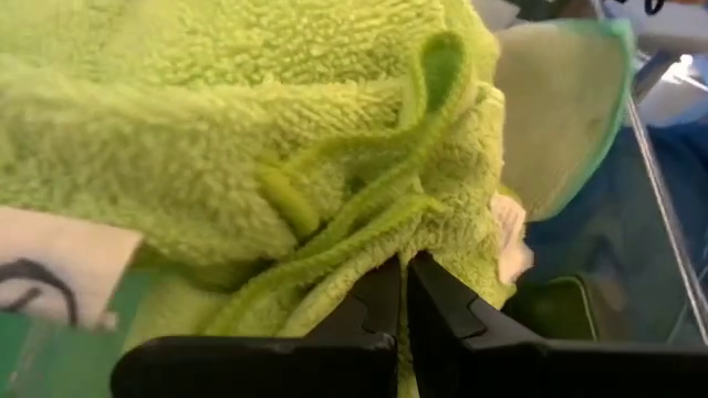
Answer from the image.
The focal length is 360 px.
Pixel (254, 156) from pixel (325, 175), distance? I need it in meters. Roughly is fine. 0.02 metres
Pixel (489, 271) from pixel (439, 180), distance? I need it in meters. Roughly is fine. 0.03 metres
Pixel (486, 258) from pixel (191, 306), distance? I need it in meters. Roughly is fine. 0.08 metres
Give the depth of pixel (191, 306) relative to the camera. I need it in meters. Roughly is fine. 0.09 metres
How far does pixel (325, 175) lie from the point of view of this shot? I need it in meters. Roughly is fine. 0.09 metres
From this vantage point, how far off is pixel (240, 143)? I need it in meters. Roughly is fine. 0.08 metres
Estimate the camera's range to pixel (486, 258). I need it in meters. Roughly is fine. 0.10 metres
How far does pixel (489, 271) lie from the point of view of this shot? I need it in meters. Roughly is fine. 0.10 metres
